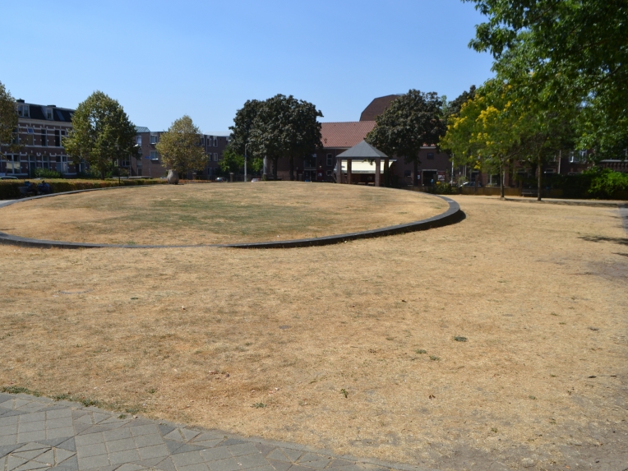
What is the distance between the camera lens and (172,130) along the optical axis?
74517 mm

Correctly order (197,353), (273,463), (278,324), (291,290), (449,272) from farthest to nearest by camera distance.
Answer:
(449,272) > (291,290) > (278,324) > (197,353) > (273,463)

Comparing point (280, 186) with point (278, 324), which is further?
point (280, 186)

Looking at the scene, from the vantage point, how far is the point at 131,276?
981cm

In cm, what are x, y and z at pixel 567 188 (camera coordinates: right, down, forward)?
(2237, -413, 4983)

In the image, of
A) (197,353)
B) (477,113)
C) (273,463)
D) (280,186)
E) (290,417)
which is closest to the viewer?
(273,463)

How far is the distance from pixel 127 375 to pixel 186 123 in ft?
240

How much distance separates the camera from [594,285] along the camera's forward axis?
978cm

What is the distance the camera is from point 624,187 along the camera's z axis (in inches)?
1830

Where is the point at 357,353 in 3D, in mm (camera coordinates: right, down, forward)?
(445, 1221, 5795)

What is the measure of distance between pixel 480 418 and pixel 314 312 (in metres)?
3.45

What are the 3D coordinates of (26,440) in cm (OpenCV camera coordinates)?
(-196, 140, 381)

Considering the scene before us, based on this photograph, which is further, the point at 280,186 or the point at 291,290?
the point at 280,186

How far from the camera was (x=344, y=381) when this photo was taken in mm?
5026

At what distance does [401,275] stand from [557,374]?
514 centimetres

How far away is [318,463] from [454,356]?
8.60 feet

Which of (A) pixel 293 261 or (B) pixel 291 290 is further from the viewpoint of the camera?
(A) pixel 293 261

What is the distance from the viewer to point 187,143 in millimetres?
74168

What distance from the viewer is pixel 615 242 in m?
16.4

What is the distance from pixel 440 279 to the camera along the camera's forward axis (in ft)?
33.1

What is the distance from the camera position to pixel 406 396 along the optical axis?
186 inches

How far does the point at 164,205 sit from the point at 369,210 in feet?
26.5

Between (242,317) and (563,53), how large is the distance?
10.9 metres
